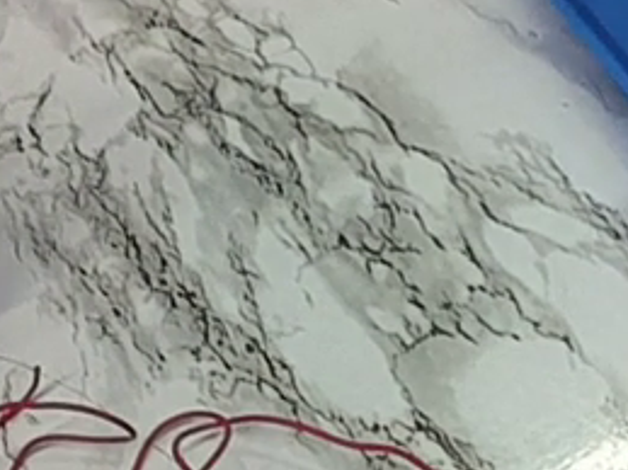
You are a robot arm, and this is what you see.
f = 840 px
**The surface at (173, 173) and the surface at (440, 468): distance? [centimetres] Answer in a sentence.**
A straight line from the surface at (173, 173) to the surface at (440, 468) would be 13.1 cm long.

**The surface at (35, 374) and the surface at (233, 15): distance? [centimetres] Answer in a sentence.**
A straight line from the surface at (35, 374) to the surface at (233, 15) would be 15.1 cm long.

**The surface at (478, 211) and the surface at (270, 158): distance? [centimetres] Answer in a sentence.**
A straight line from the surface at (478, 211) to the surface at (270, 158) would be 7.2 cm long.

**the depth at the surface at (478, 211)? [centimetres] Answer in a sentence.**
The camera sees the surface at (478, 211) at a depth of 26.6 cm.

